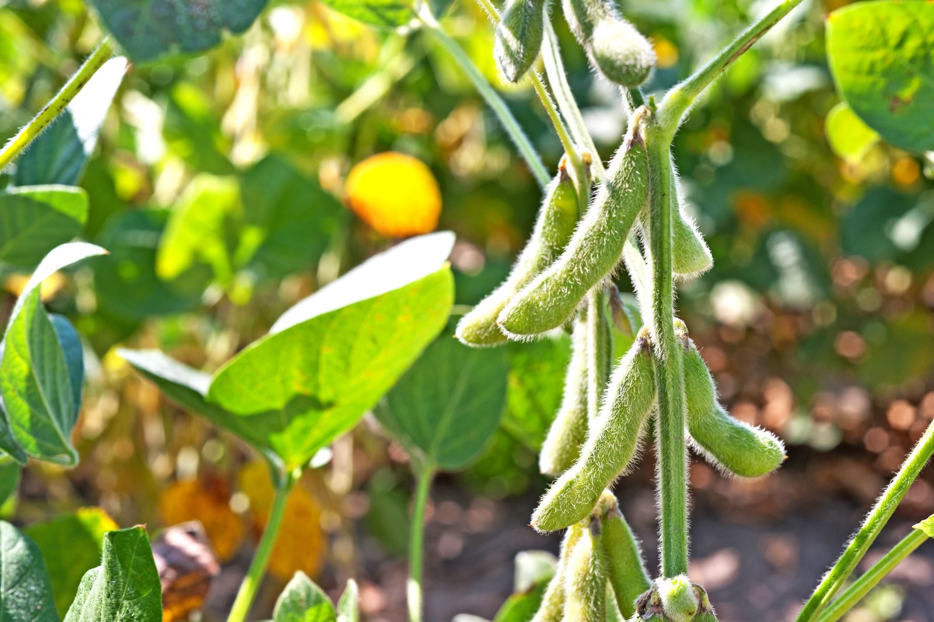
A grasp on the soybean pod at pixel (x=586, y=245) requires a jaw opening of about one centimetre.
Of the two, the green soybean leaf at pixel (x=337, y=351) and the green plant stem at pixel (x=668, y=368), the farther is the green soybean leaf.
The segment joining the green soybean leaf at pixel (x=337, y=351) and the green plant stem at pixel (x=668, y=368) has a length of ten centimetres.
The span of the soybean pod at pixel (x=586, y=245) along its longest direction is five centimetres.
